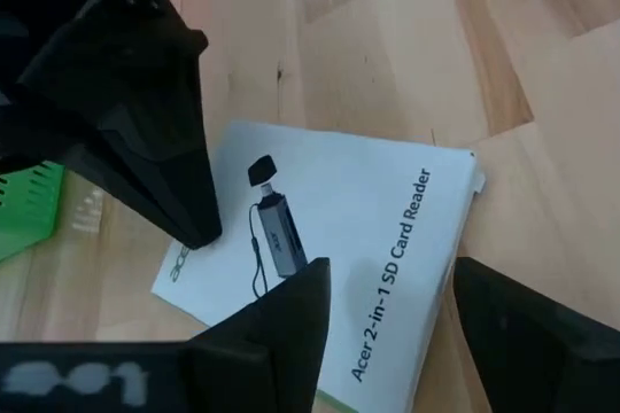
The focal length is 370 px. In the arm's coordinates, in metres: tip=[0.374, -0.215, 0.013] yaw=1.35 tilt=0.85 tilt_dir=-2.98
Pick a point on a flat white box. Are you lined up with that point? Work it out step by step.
Flat white box: pixel (335, 241)
Going straight down, the gripper lands at: (400, 278)
Error right in the picture ≈ -0.023 m
Error up in the picture ≈ 0.014 m
Picture right, in the arm's axes = (cos(yaw), sin(yaw)) = (cos(1.35), sin(1.35)) = (0.219, 0.976)
Picture up, in the arm's axes = (-sin(yaw), cos(yaw)) = (-0.976, 0.219)
Move = error right × picture right + error up × picture up = -0.023 × (0.219, 0.976) + 0.014 × (-0.976, 0.219) = (-0.019, -0.019) m
Target = tip + move = (0.374, -0.215) + (-0.019, -0.019) = (0.355, -0.234) m
Distance to move = √((-0.019)² + (-0.019)²) = 0.027 m
Lined up (within 0.02 m)? 0.027 ≥ 0.02, so no
